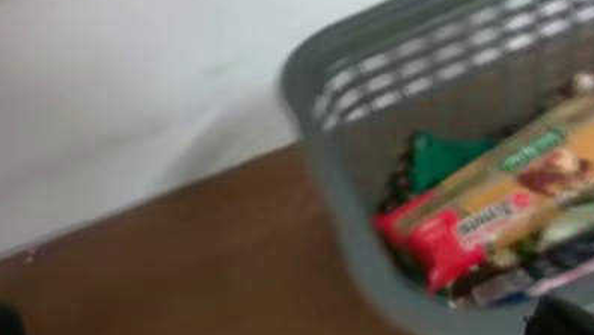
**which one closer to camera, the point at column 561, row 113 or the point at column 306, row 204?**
the point at column 561, row 113

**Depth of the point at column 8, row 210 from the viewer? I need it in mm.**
744 mm

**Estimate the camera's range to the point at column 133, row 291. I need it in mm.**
666 mm

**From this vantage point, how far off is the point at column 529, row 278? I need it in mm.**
399 mm

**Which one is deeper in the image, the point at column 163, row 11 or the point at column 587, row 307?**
the point at column 163, row 11

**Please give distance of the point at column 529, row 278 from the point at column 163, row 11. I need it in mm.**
488 mm

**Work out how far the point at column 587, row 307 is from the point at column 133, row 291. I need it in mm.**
581 mm

